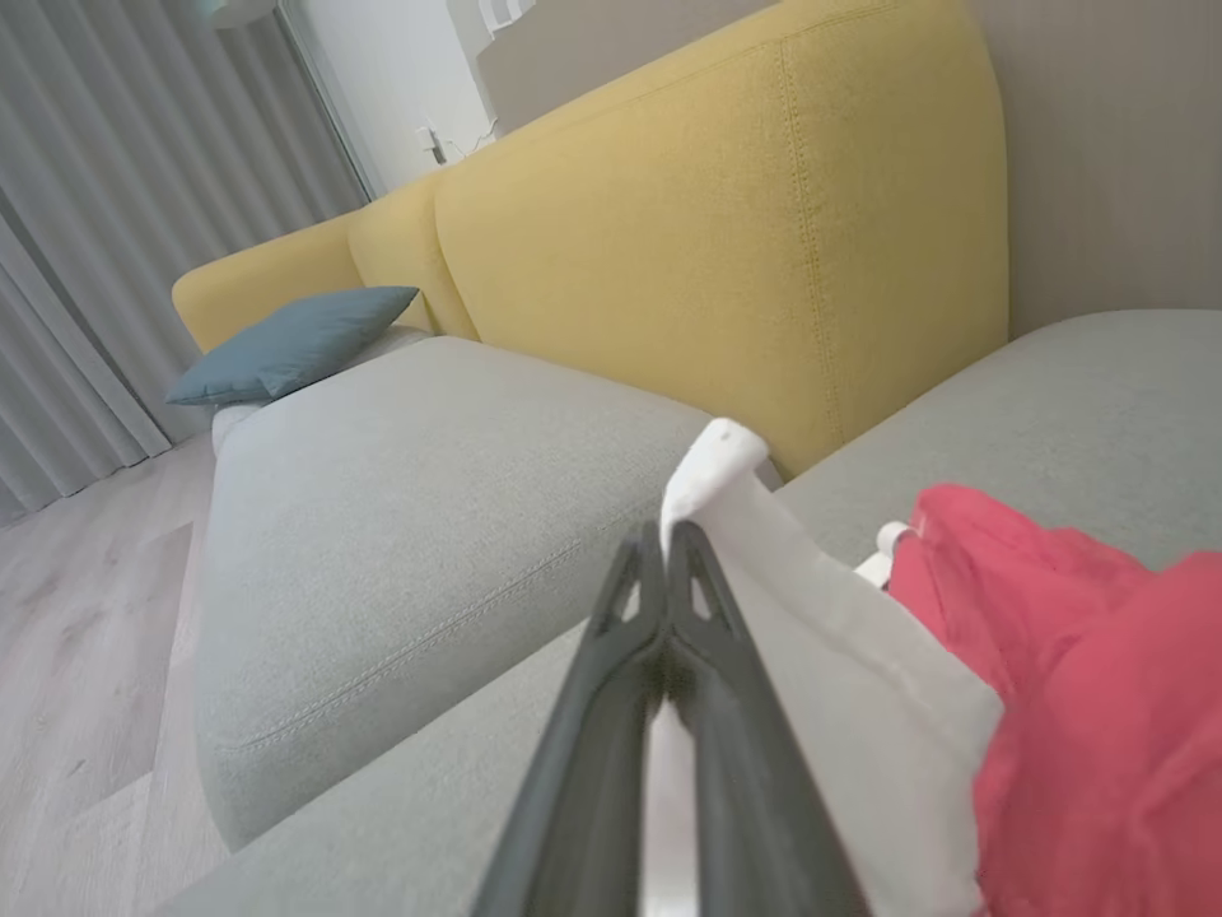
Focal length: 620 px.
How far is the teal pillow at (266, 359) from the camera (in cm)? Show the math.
Real span: about 61.3 cm
Edges: (179, 404), (412, 287)
Span in the image = sqrt((412 - 179)^2 + (404 - 287)^2) = 261 px
Depth = focal length * real span / span in the image = 620 * 61.3 / 261 = 145.6 cm
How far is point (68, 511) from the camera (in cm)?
251.5
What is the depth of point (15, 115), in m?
2.365
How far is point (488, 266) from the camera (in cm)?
117.1
